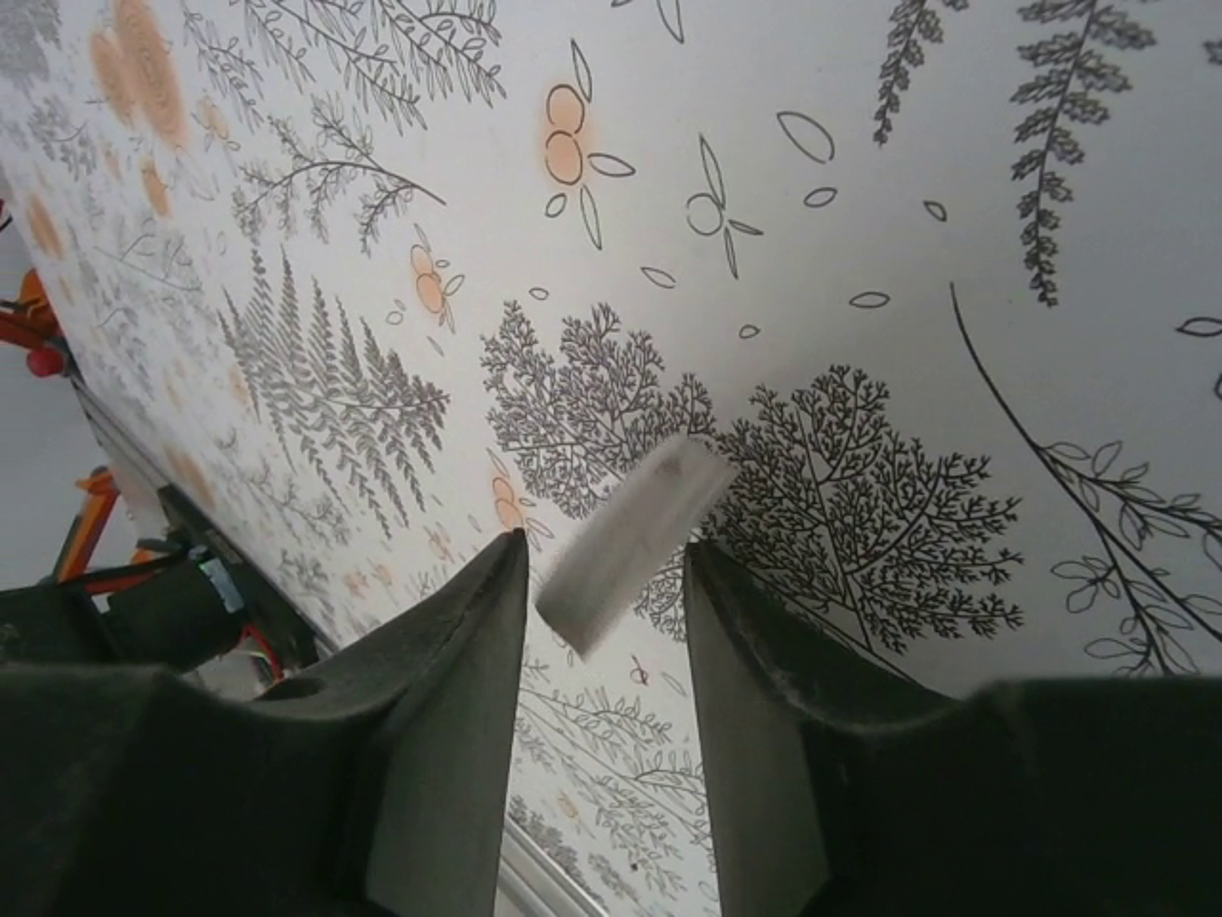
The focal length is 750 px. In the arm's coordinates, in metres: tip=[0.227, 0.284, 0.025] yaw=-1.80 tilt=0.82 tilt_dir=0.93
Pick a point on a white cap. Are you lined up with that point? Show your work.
White cap: pixel (631, 518)
Spot straight below the gripper: (651, 523)
Gap right in the picture ≈ 0.010 m, after correcting for the viewing angle (in raw pixels, the point is left of the landing spot)
Gap up in the picture ≈ 0.016 m
Picture right, in the arm's axes = (cos(yaw), sin(yaw)) = (cos(-1.80), sin(-1.80)) = (-0.227, -0.974)
Picture up, in the arm's axes = (-sin(yaw), cos(yaw)) = (0.974, -0.227)
Move = gap right × picture right + gap up × picture up = 0.010 × (-0.227, -0.974) + 0.016 × (0.974, -0.227) = (0.013, -0.013) m
Goal = tip + move = (0.227, 0.284) + (0.013, -0.013) = (0.240, 0.271) m
Length of the move = √(0.013² + (-0.013)²) = 0.018 m
Lined up (within 0.02 m)? 0.018 < 0.02, so yes
